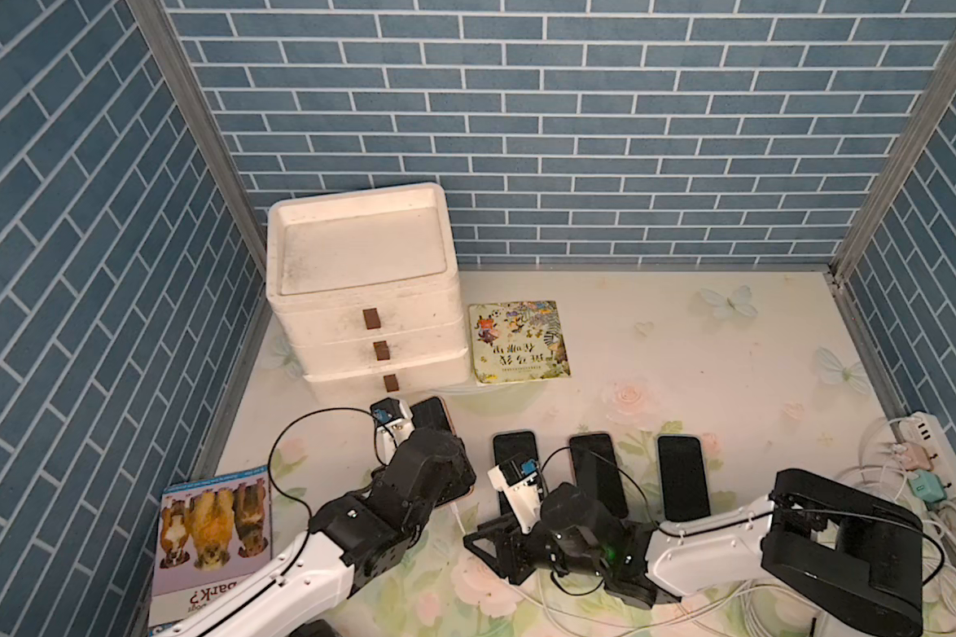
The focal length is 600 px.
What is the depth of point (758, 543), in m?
0.507
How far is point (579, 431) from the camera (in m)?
0.997
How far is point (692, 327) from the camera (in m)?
1.152
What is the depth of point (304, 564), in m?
0.537
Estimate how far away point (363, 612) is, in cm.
81.6
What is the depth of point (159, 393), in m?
0.900
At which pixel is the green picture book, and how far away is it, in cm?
(519, 340), 111.4 cm
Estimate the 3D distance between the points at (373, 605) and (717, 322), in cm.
76.9
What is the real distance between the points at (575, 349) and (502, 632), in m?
0.488
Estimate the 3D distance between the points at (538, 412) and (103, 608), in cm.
65.4
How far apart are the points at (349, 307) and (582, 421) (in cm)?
42.1
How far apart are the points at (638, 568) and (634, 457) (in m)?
0.331
